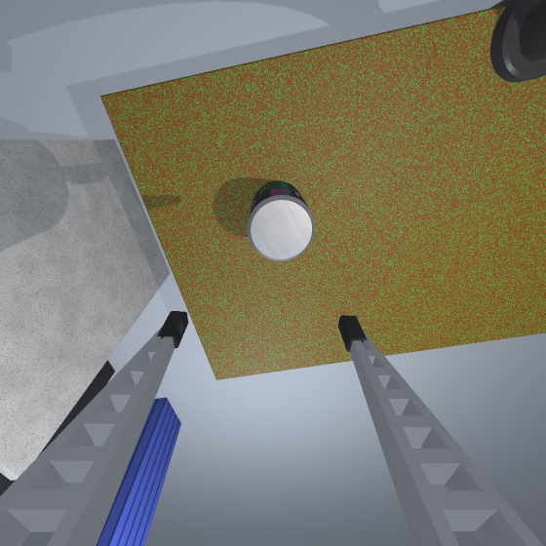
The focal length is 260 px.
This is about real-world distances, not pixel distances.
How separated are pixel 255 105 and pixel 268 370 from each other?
1.506 ft

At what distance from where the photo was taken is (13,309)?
0.472 m

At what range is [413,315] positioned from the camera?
0.469m

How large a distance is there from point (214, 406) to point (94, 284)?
1.151 m

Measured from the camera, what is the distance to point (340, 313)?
1.521 ft

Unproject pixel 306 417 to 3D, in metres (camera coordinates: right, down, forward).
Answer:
(0.209, 0.902, 1.598)

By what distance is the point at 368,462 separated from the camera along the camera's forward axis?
6.075 ft

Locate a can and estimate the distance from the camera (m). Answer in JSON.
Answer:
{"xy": [280, 222], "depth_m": 0.271}

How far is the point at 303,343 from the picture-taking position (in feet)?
1.624

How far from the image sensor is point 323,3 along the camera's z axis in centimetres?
72.9

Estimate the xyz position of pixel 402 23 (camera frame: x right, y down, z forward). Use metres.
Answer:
(0.379, -0.731, 0.753)

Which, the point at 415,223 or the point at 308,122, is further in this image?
the point at 415,223

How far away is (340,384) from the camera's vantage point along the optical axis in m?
1.464

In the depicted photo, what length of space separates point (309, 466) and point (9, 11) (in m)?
2.625

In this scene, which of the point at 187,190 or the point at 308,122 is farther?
the point at 187,190

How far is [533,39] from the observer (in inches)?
10.34

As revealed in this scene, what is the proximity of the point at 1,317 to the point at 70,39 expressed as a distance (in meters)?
0.830

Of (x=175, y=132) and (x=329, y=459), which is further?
(x=329, y=459)
